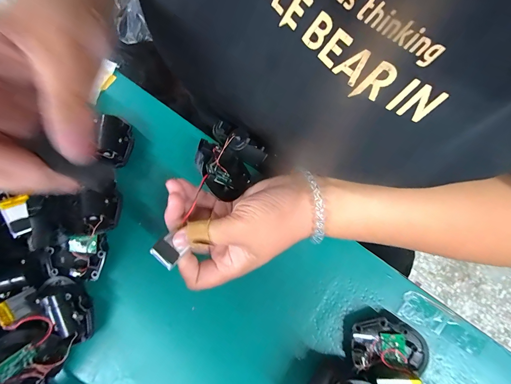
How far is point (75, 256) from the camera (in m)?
0.247
